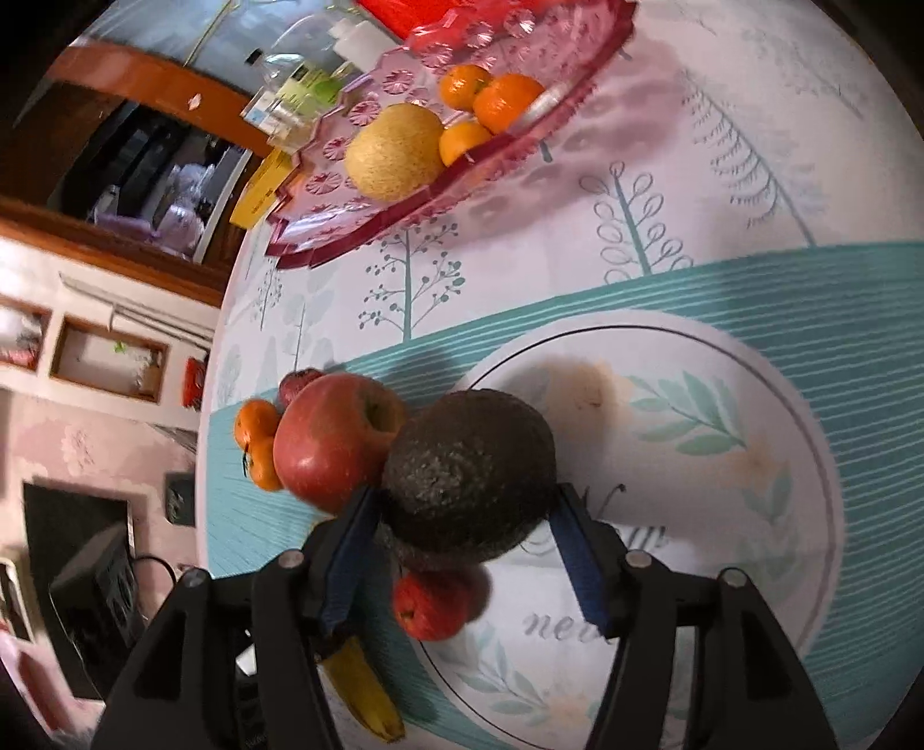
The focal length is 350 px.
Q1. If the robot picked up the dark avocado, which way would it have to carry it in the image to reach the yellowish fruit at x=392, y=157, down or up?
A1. Up

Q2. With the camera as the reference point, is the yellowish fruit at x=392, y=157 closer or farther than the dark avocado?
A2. Farther

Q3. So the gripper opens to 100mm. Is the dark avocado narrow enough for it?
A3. Yes

